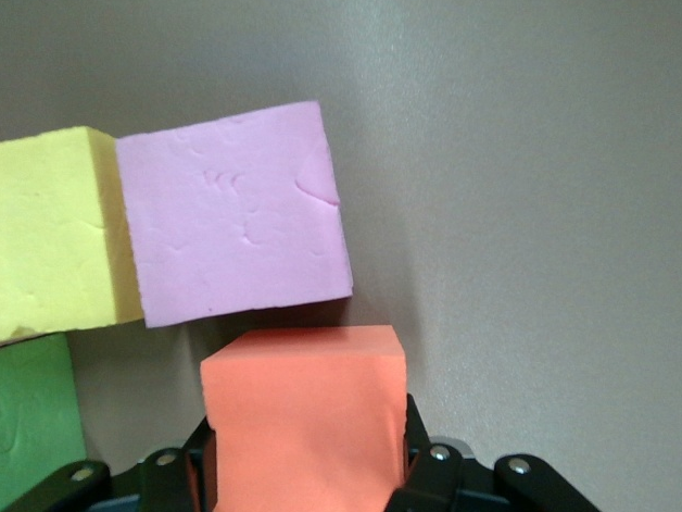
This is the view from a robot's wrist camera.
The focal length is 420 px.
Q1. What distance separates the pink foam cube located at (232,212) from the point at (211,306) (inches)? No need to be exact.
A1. 1

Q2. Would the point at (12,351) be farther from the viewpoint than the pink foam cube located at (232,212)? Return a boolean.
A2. true

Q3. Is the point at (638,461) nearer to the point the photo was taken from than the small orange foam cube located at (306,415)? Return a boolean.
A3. false

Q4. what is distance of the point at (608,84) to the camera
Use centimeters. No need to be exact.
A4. 18

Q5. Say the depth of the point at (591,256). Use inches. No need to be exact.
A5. 7

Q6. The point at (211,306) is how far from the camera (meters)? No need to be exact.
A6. 0.13

